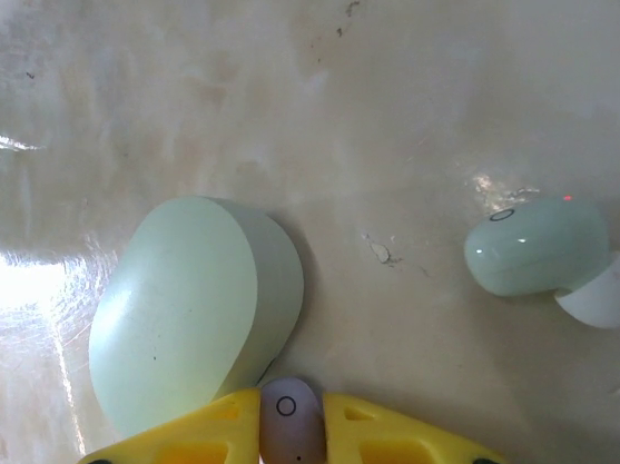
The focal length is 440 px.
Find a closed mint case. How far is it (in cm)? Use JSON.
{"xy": [196, 312], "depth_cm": 8.8}
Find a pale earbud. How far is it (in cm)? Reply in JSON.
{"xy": [289, 428], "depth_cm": 8.9}
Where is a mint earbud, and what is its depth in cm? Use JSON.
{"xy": [540, 256], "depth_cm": 6.9}
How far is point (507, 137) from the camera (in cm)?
8.3
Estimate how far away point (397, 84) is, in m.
0.095
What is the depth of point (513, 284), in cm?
7.3
